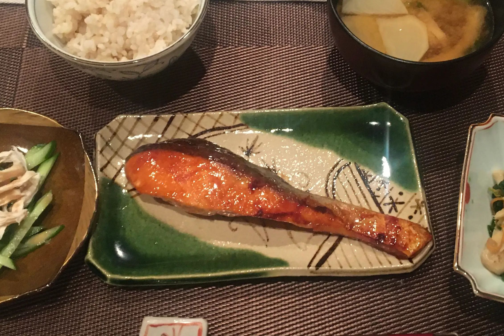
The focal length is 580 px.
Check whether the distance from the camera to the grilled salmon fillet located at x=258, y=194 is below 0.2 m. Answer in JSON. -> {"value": false}
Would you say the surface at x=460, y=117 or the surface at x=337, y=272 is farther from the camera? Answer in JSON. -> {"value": "surface at x=460, y=117"}
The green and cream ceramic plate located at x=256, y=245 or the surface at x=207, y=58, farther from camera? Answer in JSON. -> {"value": "surface at x=207, y=58"}
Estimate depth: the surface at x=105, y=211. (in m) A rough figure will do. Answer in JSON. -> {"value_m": 0.35}
